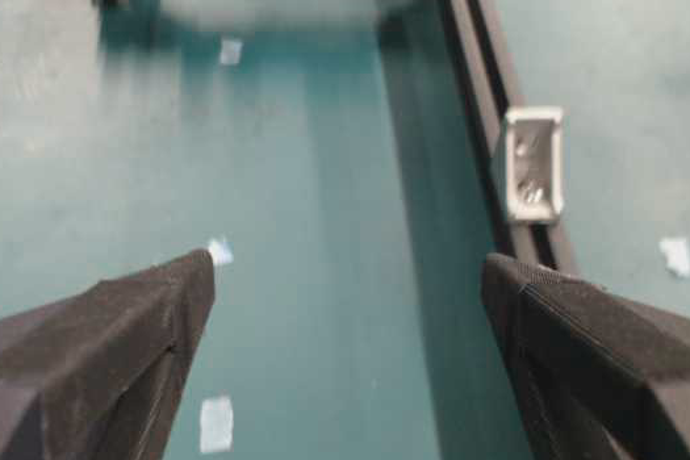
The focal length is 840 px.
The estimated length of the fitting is 39 mm.
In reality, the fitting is 23 mm wide.
